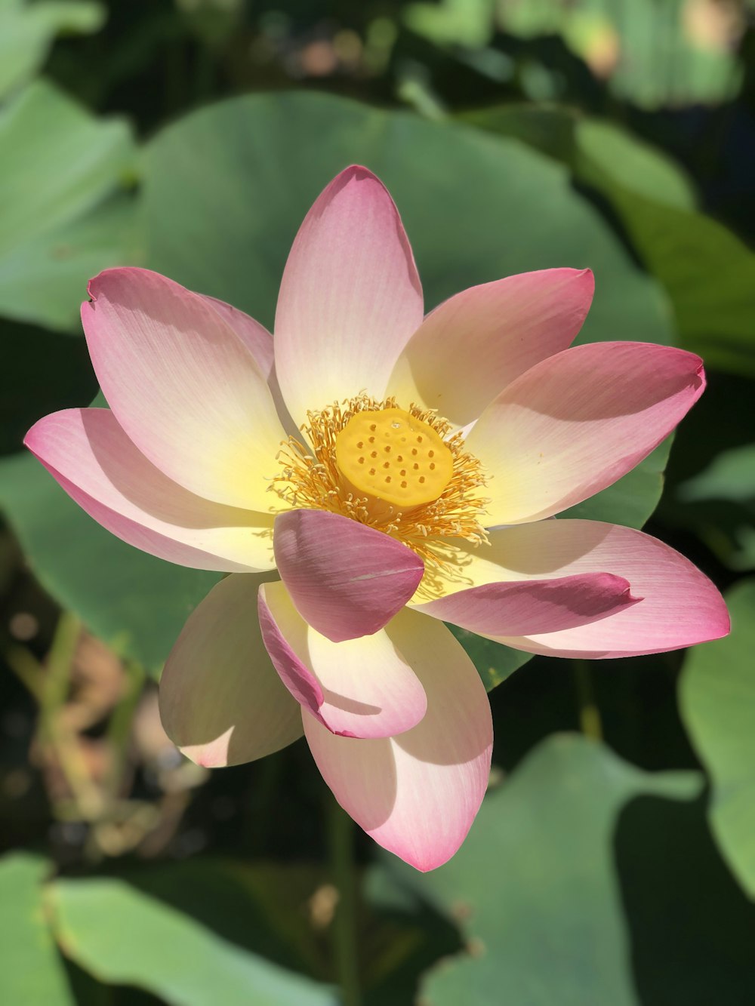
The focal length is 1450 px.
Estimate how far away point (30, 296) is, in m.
0.552
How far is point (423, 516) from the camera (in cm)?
40.5
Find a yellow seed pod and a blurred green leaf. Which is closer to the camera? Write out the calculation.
Yellow seed pod: at (394, 458), depth ~ 39.5 cm
Blurred green leaf: at (434, 190), depth ~ 55.3 cm
Comparison: 39.5 < 55.3
Closer to the camera: yellow seed pod
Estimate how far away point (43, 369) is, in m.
0.543
